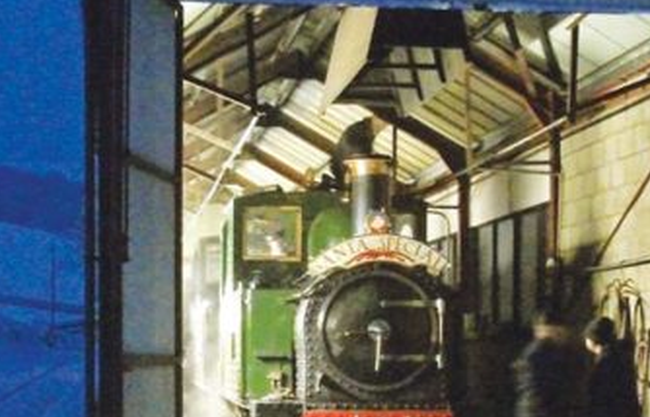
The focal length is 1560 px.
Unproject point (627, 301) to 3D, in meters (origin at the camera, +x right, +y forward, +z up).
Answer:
(2.96, 15.10, -0.90)

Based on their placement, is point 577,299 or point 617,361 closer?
point 617,361

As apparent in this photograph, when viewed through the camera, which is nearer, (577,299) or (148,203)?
(148,203)

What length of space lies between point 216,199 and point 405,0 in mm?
15466

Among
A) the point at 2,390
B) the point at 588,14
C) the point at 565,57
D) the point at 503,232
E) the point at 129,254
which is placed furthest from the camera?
the point at 2,390

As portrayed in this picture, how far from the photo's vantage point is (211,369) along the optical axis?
24.4 metres

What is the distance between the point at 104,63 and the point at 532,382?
4.50 metres

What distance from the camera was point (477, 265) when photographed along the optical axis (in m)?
22.6

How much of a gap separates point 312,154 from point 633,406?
11582 millimetres

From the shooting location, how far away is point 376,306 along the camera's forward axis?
599 inches

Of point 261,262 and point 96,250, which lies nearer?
point 96,250

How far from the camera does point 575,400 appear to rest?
48.5ft

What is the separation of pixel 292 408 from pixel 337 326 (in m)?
0.95

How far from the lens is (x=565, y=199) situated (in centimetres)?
1759

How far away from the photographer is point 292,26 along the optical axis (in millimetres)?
17417

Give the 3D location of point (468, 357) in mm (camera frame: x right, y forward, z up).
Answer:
(1658, 18032, -1728)

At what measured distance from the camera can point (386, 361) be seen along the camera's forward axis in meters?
15.2

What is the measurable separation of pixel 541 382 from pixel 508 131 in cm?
663

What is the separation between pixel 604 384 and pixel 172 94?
4281mm

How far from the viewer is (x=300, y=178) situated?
2526 centimetres

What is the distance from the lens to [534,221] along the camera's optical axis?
19116 millimetres

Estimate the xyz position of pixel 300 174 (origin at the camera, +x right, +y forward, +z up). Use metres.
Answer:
(-0.39, 25.26, 0.55)

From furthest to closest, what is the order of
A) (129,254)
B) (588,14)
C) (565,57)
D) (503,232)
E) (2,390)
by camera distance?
(2,390) > (503,232) > (565,57) > (588,14) > (129,254)
